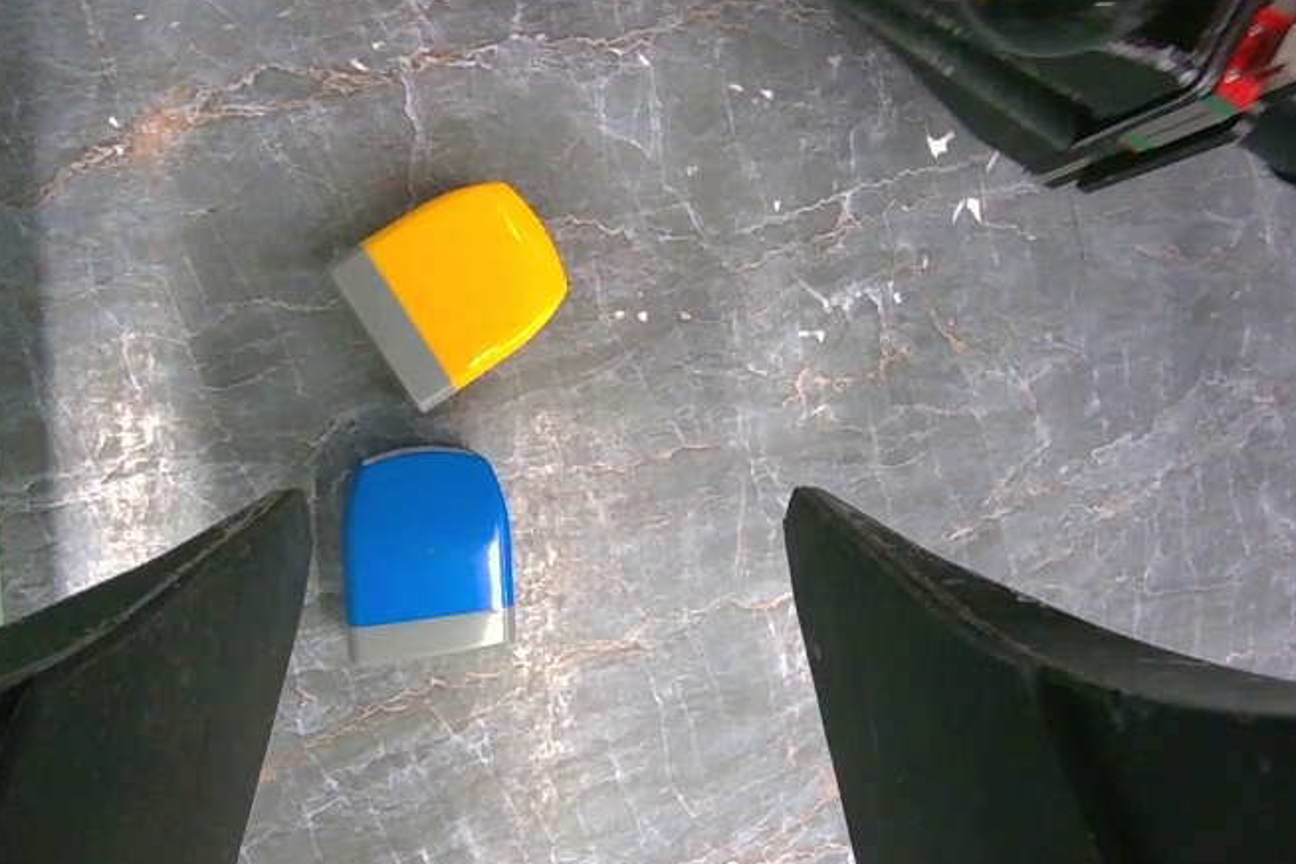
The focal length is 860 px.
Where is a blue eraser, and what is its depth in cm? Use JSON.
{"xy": [425, 551], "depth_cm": 21.5}
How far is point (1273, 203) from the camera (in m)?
0.327
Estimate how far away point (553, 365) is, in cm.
24.4
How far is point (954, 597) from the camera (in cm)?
9.6
